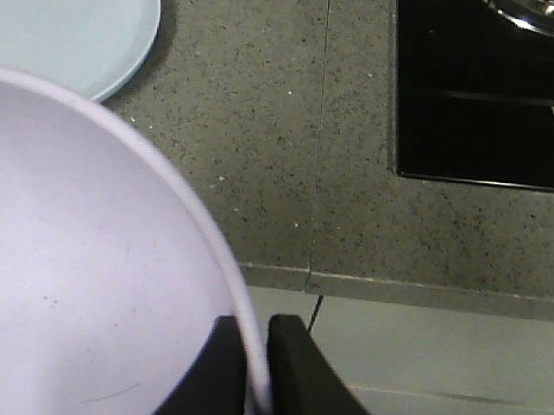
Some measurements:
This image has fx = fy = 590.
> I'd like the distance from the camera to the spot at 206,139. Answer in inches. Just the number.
17.7
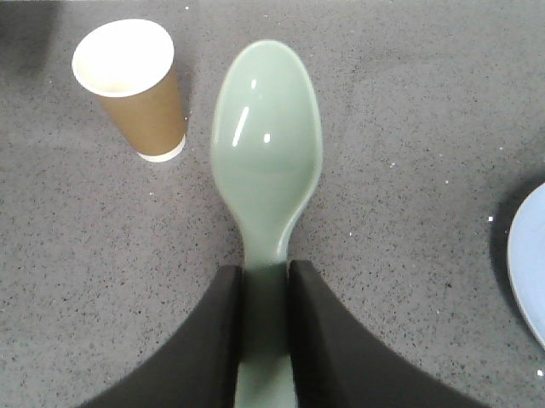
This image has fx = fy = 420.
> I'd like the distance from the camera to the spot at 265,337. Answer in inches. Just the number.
4.3
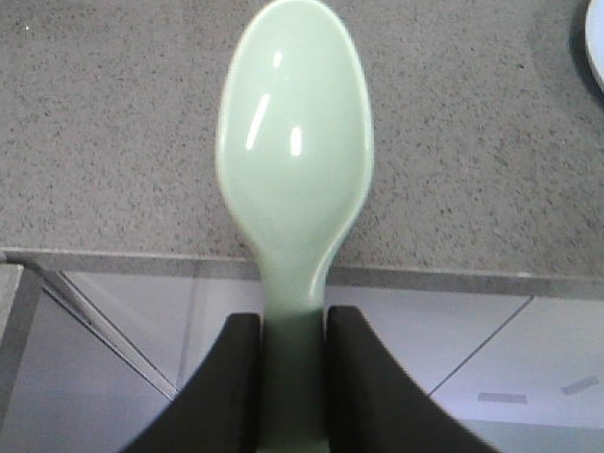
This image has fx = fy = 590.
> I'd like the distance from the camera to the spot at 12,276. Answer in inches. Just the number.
17.0
